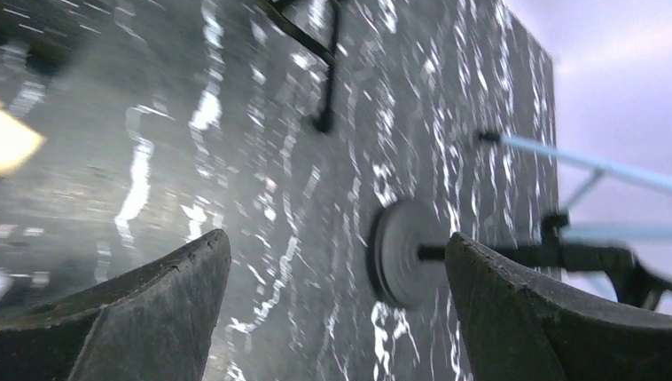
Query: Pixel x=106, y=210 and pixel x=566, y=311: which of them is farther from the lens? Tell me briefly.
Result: pixel x=106, y=210
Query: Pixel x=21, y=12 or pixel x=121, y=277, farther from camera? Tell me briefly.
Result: Pixel x=21, y=12 is farther.
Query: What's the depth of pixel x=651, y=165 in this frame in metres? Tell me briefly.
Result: Approximately 0.684 metres.
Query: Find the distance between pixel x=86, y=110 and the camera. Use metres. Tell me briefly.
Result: Somewhere near 0.211 metres.
